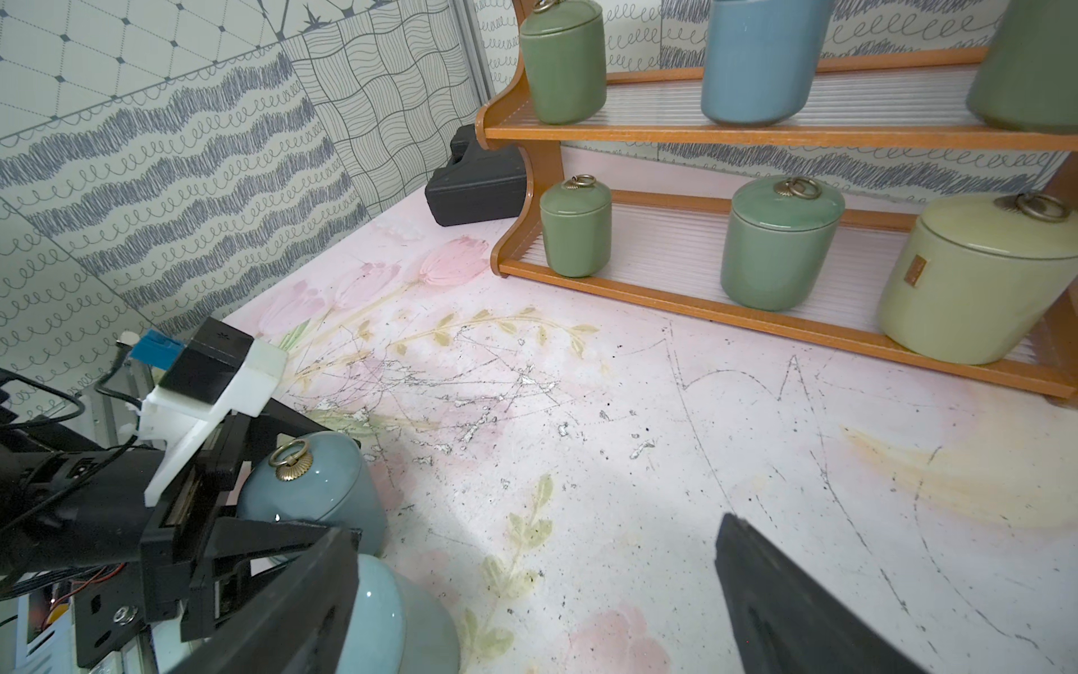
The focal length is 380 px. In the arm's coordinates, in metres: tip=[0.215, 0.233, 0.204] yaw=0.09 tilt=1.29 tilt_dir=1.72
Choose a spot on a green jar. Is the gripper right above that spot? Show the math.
Green jar: pixel (784, 212)
Spot straight below the gripper: (593, 670)
Error right in the picture ~ 0.181 m
Error up in the picture ~ 0.241 m
Picture right, in the arm's axes = (cos(yaw), sin(yaw)) = (cos(0.09), sin(0.09)) = (0.996, 0.090)
Picture up, in the arm's axes = (-sin(yaw), cos(yaw)) = (-0.090, 0.996)
Move = error right * picture right + error up * picture up = 0.181 * (0.996, 0.090) + 0.241 * (-0.090, 0.996) = (0.159, 0.256) m
New position = tip + move = (0.215, 0.233) + (0.159, 0.256) = (0.374, 0.489) m
Length of the move = sqrt(0.159**2 + 0.256**2) = 0.301 m
Lined up (within 0.02 m)? 0.301 >= 0.02, so no
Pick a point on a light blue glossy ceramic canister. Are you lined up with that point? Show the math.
Light blue glossy ceramic canister: pixel (765, 36)
Spot straight below the gripper: (593, 670)
Error right in the picture ~ 0.156 m
Error up in the picture ~ 0.266 m
Picture right, in the arm's axes = (cos(yaw), sin(yaw)) = (cos(0.09), sin(0.09)) = (0.996, 0.090)
Picture up, in the arm's axes = (-sin(yaw), cos(yaw)) = (-0.090, 0.996)
Move = error right * picture right + error up * picture up = 0.156 * (0.996, 0.090) + 0.266 * (-0.090, 0.996) = (0.131, 0.279) m
New position = tip + move = (0.215, 0.233) + (0.131, 0.279) = (0.346, 0.512) m
Length of the move = sqrt(0.131**2 + 0.279**2) = 0.308 m
Lined up (within 0.02 m)? 0.308 >= 0.02, so no
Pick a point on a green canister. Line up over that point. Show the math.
Green canister: pixel (574, 204)
Spot straight below the gripper: (593, 670)
Error right in the picture ~ 0.023 m (measured in the arm's xy plane; from this camera angle, the point appears left of the landing spot)
Error up in the picture ~ 0.317 m
Picture right, in the arm's axes = (cos(yaw), sin(yaw)) = (cos(0.09), sin(0.09)) = (0.996, 0.090)
Picture up, in the arm's axes = (-sin(yaw), cos(yaw)) = (-0.090, 0.996)
Move = error right * picture right + error up * picture up = 0.023 * (0.996, 0.090) + 0.317 * (-0.090, 0.996) = (-0.006, 0.318) m
New position = tip + move = (0.215, 0.233) + (-0.006, 0.318) = (0.209, 0.551) m
Length of the move = sqrt((-0.006)**2 + 0.318**2) = 0.318 m
Lined up already (within 0.02 m)? 0.318 >= 0.02, so no
